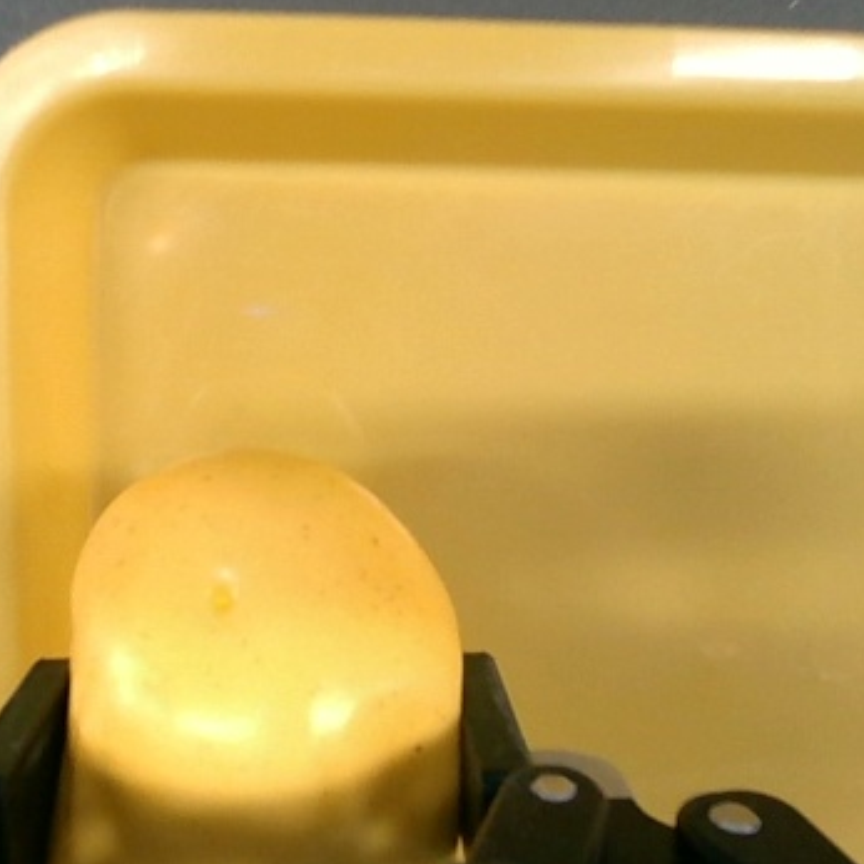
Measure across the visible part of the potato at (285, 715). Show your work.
Real size ≈ 5.6 cm
Edge pixels: (68, 703), (460, 726)
Apparent size = sqrt((460 - 68)^2 + (726 - 703)^2) = 393 px
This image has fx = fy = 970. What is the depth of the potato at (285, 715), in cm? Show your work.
Distance = focal length * real size / apparent size = 970 * 5.6 / 393 = 13.8 cm
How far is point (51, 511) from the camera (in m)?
0.196
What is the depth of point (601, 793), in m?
0.114
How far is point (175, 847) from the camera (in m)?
0.124
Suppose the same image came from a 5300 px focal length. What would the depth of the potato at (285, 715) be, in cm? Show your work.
Distance = focal length * real size / apparent size = 5300 * 5.6 / 393 = 75.5 cm
